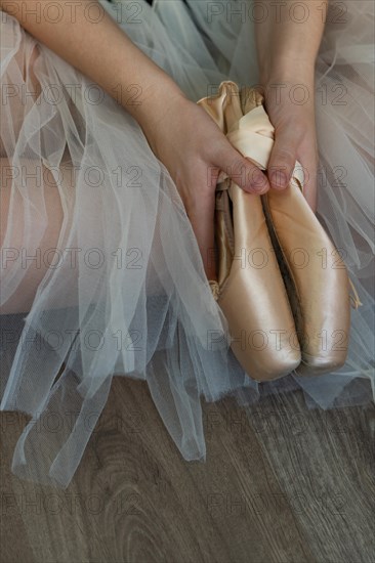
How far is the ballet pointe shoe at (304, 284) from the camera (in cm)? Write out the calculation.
Opposite edges: (291, 180), (337, 369)
Real size parallel to the image plane ≈ 19.3 cm
Size in the image = √((337 - 291)² + (369 - 180)²) = 195 px
Focal length ≈ 750 px
Depth = focal length · real size / size in the image = 750 · 19.3 / 195 = 74.2 cm
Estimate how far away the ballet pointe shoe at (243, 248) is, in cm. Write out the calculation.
Opposite edges: (228, 80), (266, 381)
Real size parallel to the image plane ≈ 30.1 cm
Size in the image = √((266 - 228)² + (381 - 80)²) = 303 px
Depth = focal length · real size / size in the image = 750 · 30.1 / 303 = 74.5 cm
